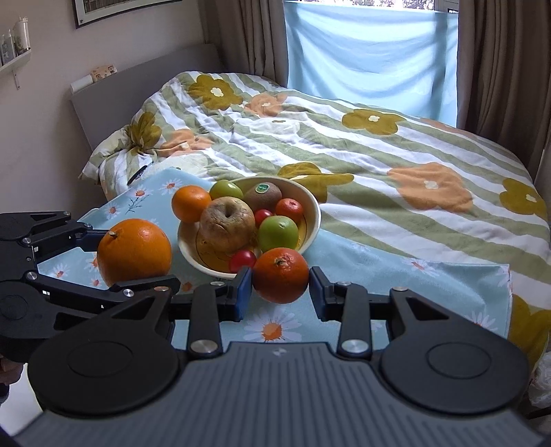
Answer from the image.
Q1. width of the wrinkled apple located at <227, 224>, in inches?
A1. approximately 2.9in

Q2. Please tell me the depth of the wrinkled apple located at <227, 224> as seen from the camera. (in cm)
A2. approximately 30.8cm

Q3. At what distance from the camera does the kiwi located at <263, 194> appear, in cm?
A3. approximately 37.9cm

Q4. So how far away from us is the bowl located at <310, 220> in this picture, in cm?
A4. approximately 35.5cm

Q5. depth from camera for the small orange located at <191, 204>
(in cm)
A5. approximately 33.7cm

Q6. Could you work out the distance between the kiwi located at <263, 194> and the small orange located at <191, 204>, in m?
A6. approximately 0.107m

